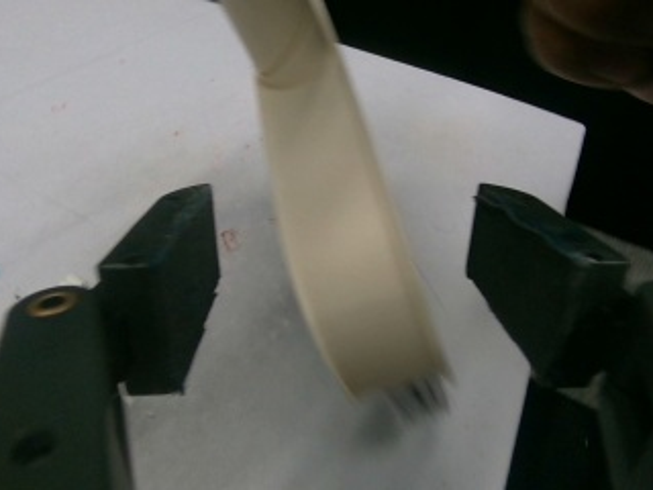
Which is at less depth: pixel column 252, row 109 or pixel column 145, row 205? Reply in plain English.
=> Weighing pixel column 252, row 109 against pixel column 145, row 205 for camera distance, the nearer is pixel column 145, row 205.
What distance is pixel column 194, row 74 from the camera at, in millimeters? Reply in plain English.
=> Measured from the camera, pixel column 194, row 74 is 340 millimetres away.
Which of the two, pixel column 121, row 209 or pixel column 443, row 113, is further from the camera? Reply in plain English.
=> Out of pixel column 121, row 209 and pixel column 443, row 113, the one further from the camera is pixel column 443, row 113.
